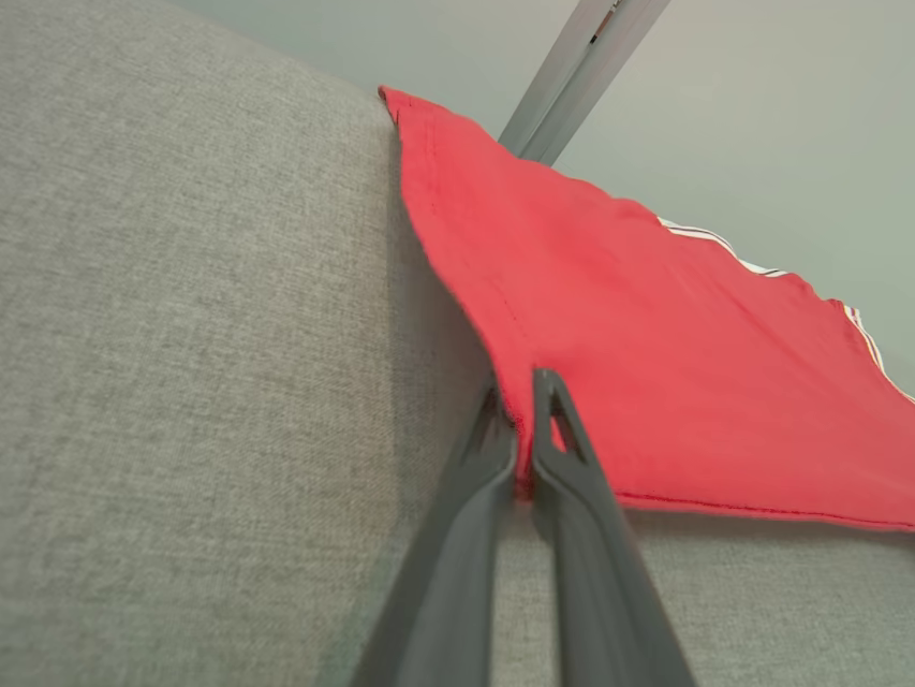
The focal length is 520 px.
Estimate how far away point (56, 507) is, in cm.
9.3
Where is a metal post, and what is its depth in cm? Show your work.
Pixel: (580, 64)
Endpoints: (555, 41), (611, 82)
Size in pixels = sqrt((611 - 555)^2 + (82 - 41)^2) = 69 px
Real size: about 7.3 cm
Depth = focal length * real size / size in pixels = 520 * 7.3 / 69 = 55.0 cm
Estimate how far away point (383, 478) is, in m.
0.129
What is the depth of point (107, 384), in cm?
10.9
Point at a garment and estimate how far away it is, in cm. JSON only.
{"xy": [678, 396], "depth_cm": 20.0}
